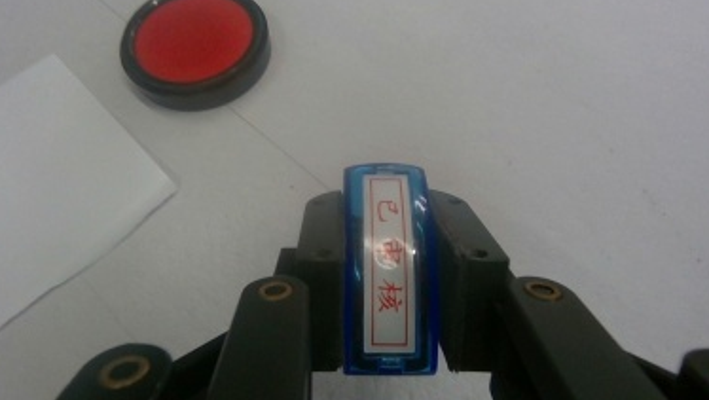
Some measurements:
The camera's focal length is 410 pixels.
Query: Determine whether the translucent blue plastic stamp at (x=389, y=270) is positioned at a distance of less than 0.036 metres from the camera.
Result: no
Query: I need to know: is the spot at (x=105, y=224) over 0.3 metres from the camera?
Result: no
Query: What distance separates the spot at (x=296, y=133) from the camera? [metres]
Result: around 0.182 metres
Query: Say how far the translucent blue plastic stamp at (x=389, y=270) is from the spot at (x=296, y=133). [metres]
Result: around 0.111 metres
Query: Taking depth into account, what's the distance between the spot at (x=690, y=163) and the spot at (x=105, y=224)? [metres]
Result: around 0.245 metres
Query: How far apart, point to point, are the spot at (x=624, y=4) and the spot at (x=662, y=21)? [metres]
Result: around 0.020 metres
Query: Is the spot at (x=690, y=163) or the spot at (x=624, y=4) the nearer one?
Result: the spot at (x=690, y=163)
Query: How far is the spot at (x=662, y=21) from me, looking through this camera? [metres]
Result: around 0.208 metres
